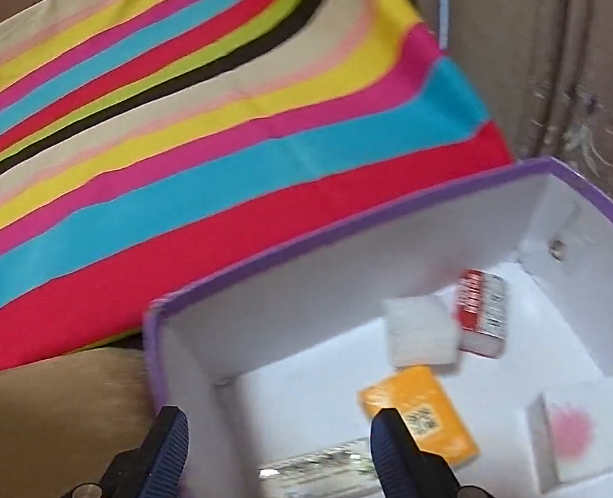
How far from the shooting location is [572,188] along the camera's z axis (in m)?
0.255

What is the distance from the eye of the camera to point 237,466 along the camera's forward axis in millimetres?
240

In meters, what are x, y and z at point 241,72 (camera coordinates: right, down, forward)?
(-0.067, -0.195, 0.417)

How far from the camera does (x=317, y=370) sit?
292 mm

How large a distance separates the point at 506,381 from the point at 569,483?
0.303 feet

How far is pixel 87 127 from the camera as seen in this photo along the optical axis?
403 millimetres

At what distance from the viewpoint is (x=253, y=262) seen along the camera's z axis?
0.731 ft

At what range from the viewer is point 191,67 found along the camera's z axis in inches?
17.78

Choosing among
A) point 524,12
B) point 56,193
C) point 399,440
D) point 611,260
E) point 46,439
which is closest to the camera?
point 399,440

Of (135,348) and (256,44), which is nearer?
(135,348)

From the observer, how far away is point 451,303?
31.5 cm

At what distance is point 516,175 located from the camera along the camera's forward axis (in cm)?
26.0

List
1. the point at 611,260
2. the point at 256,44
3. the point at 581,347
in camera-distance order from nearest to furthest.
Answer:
the point at 611,260, the point at 581,347, the point at 256,44

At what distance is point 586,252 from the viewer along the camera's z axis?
26.1 cm

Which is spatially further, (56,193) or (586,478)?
(56,193)

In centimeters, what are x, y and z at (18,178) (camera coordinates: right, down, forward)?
(-30.3, -8.7, 35.7)

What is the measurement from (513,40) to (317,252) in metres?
0.827

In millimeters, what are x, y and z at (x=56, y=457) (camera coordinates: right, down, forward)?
(-107, 86, 134)

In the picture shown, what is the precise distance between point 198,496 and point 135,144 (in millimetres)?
307

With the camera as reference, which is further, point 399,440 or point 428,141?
point 428,141

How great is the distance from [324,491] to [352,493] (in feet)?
0.057

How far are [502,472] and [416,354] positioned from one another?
0.346 ft

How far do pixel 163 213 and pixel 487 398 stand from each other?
0.266 metres
